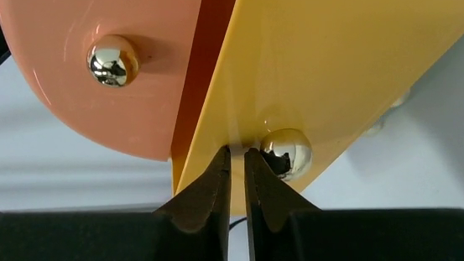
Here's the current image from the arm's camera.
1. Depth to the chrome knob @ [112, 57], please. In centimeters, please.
13.9 cm
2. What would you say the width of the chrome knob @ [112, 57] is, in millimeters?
21 mm
